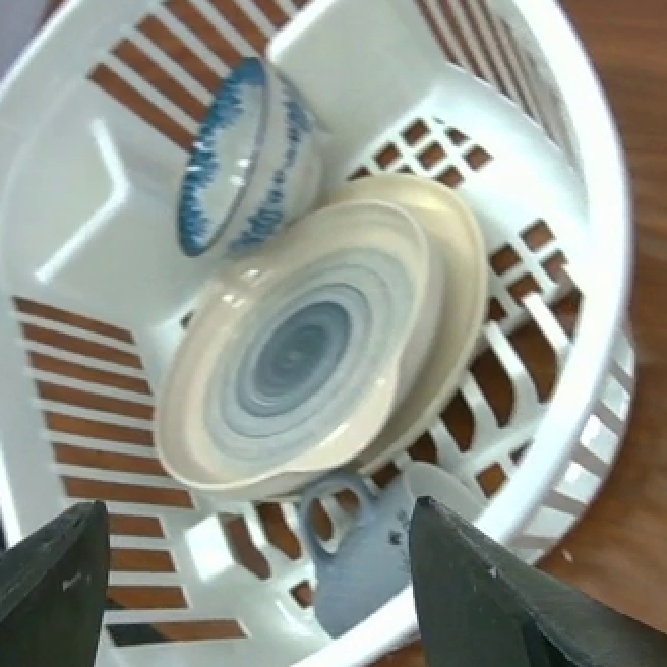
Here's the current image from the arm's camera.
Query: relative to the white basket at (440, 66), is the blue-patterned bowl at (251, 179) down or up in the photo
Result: down
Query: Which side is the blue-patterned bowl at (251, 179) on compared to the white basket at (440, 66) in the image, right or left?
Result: left
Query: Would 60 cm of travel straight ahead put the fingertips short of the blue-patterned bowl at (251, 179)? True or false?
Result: false
